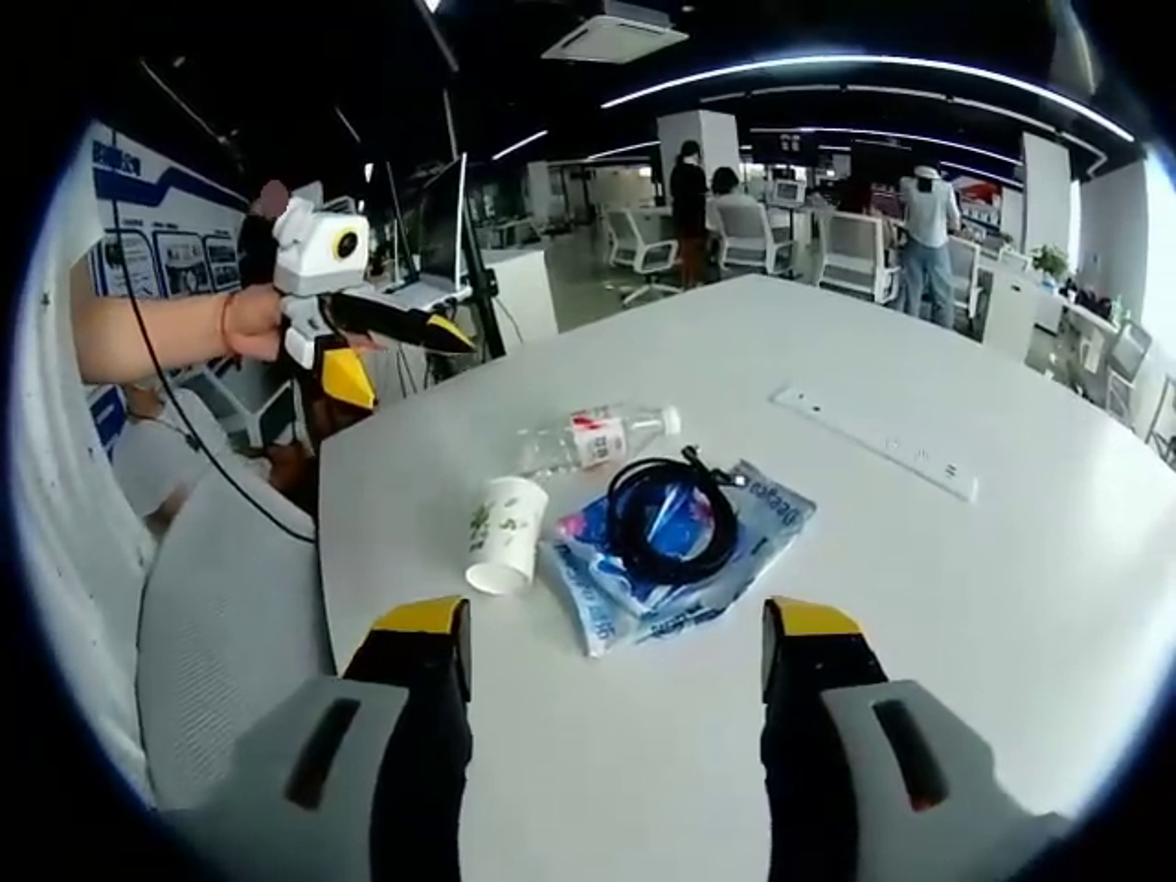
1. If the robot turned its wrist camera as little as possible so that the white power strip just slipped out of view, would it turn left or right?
left
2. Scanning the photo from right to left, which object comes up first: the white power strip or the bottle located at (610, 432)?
the white power strip
